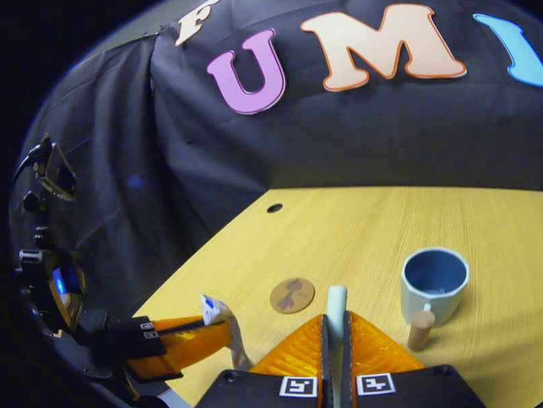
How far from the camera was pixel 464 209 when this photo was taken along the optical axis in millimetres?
345

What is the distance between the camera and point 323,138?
22.80 inches

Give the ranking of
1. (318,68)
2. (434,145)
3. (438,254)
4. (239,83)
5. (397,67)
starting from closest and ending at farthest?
(438,254) → (397,67) → (434,145) → (318,68) → (239,83)

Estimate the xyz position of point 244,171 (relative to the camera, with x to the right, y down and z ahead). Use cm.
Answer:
(-9.9, -12.9, 75.7)

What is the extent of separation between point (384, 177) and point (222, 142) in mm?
534

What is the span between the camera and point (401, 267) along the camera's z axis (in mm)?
304

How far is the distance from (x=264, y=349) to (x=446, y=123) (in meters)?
0.635

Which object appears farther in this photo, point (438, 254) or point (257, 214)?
point (257, 214)

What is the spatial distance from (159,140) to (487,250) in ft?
3.461

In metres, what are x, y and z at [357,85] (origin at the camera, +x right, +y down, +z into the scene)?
(0.182, -0.340, 0.432)

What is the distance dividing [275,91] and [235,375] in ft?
2.175

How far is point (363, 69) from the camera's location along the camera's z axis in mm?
399

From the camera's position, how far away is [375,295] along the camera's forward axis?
0.276 metres

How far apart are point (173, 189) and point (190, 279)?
0.529 m

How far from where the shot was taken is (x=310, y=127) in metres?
0.578

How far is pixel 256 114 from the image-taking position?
61.7 cm

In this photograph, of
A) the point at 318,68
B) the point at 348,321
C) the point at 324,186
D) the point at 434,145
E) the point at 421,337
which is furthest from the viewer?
the point at 324,186

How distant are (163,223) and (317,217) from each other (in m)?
0.764

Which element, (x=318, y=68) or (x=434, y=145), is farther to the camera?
(x=318, y=68)

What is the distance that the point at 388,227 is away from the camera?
16.34 inches

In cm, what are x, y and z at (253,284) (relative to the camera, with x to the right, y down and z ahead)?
(-4.3, 18.1, 41.3)

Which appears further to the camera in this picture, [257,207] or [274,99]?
[257,207]

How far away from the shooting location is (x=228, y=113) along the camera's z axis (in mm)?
635
